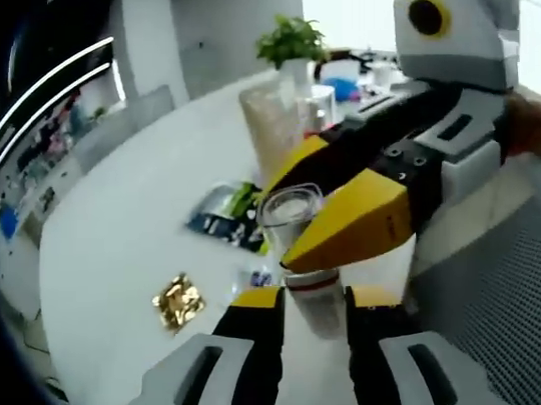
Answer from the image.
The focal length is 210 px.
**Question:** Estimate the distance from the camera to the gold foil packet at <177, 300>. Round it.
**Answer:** That's 0.22 metres.

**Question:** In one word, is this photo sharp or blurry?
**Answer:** Blurry

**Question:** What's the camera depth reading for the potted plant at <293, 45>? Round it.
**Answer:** Looks like 0.73 metres.

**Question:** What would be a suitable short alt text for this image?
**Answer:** Black and yellow grippers work with a small container over a cluttered white table.

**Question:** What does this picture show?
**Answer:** It shows gripper jaws around a small, clear-and-white container above a white table, with shiny packets and a green plant on it.

